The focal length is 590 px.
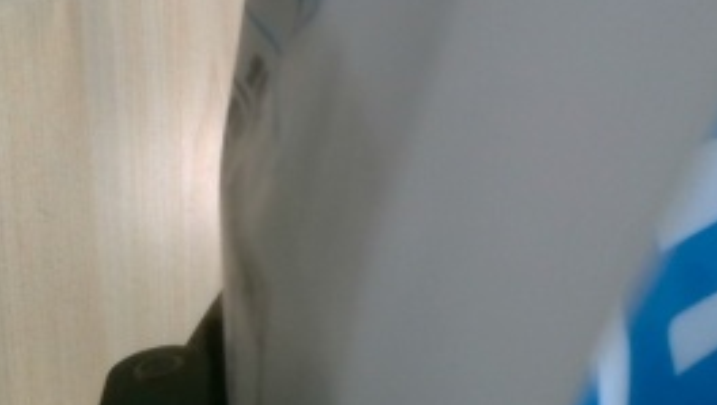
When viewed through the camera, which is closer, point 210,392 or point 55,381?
point 210,392

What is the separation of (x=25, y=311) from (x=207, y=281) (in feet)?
0.257

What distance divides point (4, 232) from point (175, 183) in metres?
0.070

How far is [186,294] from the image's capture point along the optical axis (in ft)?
0.711

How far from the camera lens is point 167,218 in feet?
0.695

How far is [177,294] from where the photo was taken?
213 mm

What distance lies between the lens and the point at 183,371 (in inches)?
3.05

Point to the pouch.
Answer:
(574,224)

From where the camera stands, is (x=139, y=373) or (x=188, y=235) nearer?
(x=139, y=373)

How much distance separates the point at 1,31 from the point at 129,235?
0.068 metres

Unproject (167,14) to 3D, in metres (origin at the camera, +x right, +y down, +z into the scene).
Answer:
(-0.070, -0.069, 0.224)

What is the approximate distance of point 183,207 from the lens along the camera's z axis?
0.724 feet

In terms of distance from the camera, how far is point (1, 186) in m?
0.155

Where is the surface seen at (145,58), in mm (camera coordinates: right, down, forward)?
(-74, -50, 210)

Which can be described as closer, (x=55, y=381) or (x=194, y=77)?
(x=55, y=381)

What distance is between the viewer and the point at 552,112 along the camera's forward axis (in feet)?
0.164

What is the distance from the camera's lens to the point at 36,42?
0.169m

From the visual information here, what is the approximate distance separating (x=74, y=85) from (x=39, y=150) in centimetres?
2.5
